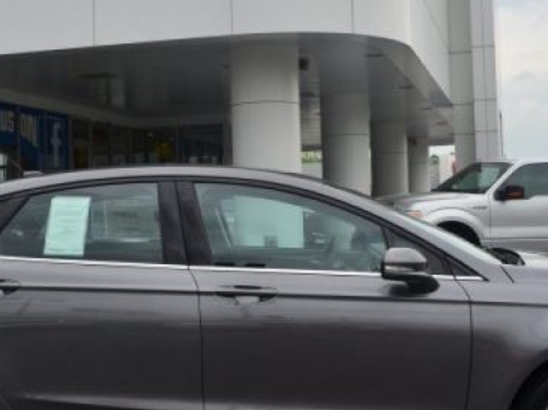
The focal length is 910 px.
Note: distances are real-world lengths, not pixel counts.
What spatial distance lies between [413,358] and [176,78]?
579 inches

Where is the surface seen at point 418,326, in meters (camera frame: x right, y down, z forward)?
(0.62, 0.53, 4.04)

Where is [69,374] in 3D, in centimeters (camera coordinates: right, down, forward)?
(-91, 76, 407)

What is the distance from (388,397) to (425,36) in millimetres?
16114

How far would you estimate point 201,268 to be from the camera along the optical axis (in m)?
4.11

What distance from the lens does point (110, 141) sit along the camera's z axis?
956 inches

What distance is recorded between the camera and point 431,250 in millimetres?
4193

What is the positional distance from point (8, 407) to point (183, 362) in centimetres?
83

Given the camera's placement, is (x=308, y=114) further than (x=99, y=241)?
Yes

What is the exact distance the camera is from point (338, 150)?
20.3m

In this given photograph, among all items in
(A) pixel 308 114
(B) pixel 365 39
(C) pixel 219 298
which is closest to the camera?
(C) pixel 219 298

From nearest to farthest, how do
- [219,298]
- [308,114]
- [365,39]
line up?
[219,298] → [365,39] → [308,114]

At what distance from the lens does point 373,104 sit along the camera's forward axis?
23319 mm

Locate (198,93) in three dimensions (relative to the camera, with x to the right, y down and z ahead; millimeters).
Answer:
(-1720, -2544, 20741)

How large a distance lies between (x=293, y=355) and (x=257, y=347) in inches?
6.3

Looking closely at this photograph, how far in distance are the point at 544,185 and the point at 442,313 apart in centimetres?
913

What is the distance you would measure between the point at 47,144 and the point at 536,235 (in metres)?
12.0

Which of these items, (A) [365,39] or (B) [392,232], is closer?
(B) [392,232]

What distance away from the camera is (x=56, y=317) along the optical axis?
4057mm

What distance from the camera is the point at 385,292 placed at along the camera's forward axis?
408 centimetres

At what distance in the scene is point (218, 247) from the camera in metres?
4.19

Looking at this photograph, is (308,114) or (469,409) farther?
(308,114)

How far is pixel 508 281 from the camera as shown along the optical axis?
4.16m
